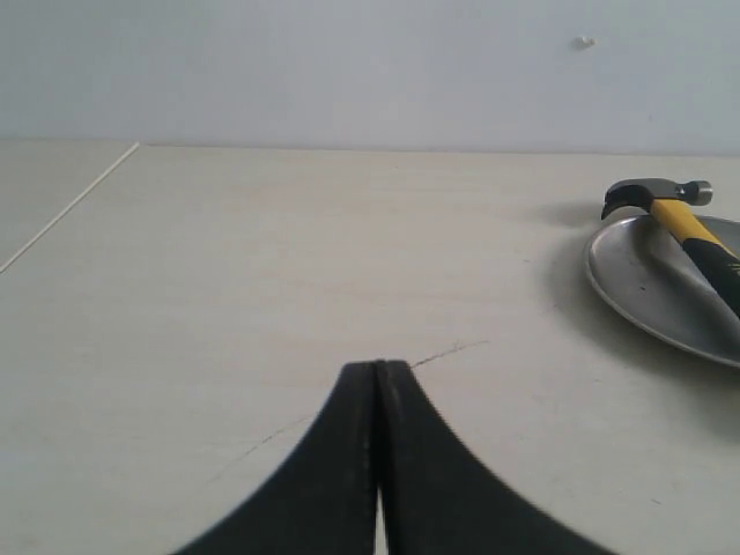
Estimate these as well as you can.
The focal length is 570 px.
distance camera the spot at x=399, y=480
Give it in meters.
0.074 m
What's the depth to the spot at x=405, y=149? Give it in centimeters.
68.2 cm
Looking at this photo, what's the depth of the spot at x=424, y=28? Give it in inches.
23.5 in
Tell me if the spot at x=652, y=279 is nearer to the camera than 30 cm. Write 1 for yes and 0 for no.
0
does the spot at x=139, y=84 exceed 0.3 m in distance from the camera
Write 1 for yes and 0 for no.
1
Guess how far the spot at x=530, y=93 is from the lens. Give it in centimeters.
62.5 cm
